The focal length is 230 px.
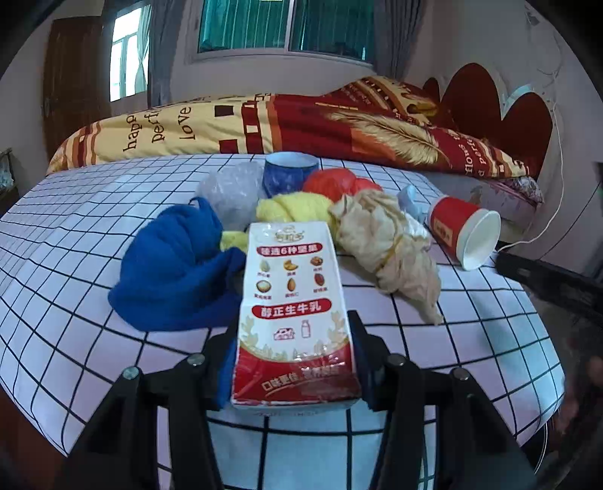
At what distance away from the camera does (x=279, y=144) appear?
1.508 ft

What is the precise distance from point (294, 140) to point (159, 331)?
17.89 inches

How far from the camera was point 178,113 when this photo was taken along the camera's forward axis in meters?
0.43

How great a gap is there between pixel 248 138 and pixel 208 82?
169.1cm

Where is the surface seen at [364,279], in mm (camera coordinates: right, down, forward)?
(60, 20, 191)

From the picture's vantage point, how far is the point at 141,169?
1.234 ft

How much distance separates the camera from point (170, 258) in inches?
5.43

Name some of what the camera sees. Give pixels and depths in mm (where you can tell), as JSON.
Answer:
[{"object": "blue mug", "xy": [290, 172], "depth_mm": 255}, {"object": "yellow cloth", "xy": [294, 207], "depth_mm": 182}, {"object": "crumpled beige wrapper", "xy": [388, 249], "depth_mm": 161}, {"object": "red plastic bag", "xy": [335, 181], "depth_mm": 209}, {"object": "checked tablecloth", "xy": [75, 226]}, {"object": "blue cloth", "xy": [177, 264], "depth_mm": 140}]

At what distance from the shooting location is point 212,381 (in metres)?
0.07

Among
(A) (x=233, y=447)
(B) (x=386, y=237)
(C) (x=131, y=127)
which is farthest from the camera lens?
(C) (x=131, y=127)

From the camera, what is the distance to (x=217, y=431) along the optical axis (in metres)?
0.09

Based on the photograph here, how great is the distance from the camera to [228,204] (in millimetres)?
203

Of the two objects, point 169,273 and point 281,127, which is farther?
point 281,127

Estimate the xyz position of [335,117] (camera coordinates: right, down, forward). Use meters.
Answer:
(0.096, -0.331, 0.471)

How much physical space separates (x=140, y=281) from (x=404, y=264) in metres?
0.18

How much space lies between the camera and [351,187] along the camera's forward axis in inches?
8.03

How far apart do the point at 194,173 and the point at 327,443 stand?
1.358 ft

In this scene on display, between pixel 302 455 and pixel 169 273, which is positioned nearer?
pixel 302 455
